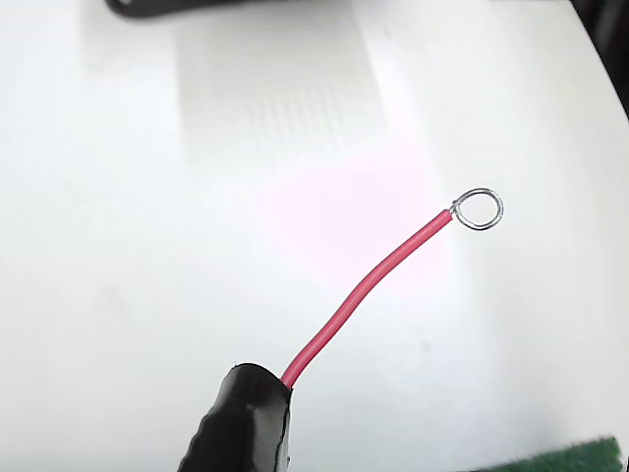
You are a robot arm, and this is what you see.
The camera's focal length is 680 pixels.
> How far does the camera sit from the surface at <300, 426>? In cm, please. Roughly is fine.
23
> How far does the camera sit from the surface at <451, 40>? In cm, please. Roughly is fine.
30
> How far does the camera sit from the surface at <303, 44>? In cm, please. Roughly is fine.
29
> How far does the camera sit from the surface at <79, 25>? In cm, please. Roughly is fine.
30
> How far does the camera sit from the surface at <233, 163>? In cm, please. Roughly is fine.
27
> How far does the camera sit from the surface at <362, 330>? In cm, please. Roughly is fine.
25
